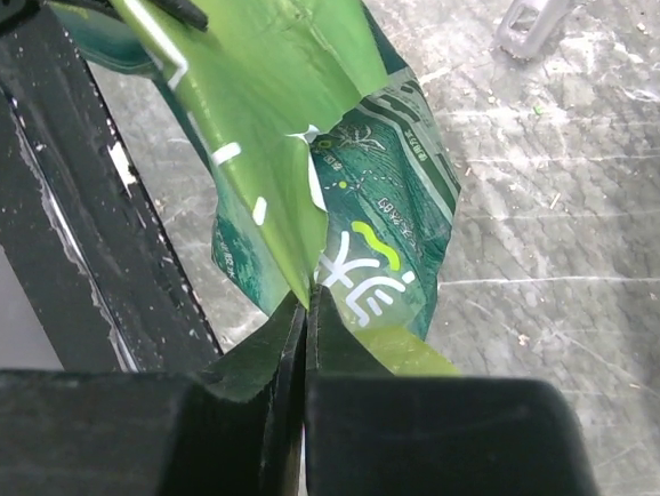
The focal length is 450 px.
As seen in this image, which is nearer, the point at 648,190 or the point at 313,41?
the point at 313,41

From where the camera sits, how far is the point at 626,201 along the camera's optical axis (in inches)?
10.63

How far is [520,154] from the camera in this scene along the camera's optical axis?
274mm

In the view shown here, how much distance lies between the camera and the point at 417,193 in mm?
180

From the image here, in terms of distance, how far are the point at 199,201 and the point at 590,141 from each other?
0.250 metres

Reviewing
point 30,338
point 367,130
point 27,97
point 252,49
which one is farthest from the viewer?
point 30,338

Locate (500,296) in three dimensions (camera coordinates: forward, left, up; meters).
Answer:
(0.287, -0.109, -0.031)

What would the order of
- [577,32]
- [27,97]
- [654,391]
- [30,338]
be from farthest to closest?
[30,338] > [27,97] > [654,391] > [577,32]

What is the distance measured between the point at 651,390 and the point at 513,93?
0.206m

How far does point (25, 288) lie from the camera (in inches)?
12.76

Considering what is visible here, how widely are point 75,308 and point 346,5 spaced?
0.921 feet

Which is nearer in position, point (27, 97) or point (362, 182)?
point (362, 182)

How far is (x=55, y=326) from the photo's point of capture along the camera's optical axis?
12.79 inches

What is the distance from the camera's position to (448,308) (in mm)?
292

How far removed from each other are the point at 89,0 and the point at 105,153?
21.9cm

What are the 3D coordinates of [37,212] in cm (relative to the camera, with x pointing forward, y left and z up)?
(31.4, 20.8, 2.6)

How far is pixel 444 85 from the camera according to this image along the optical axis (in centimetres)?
27.3

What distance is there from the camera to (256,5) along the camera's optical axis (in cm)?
15.0

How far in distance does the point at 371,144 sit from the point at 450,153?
0.412 ft

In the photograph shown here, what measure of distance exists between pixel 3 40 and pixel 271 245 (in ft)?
1.030

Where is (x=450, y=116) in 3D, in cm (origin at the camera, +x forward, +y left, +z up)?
(27.6, -7.4, 8.1)

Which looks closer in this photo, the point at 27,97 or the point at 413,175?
the point at 413,175

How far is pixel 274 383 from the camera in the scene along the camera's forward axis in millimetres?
74
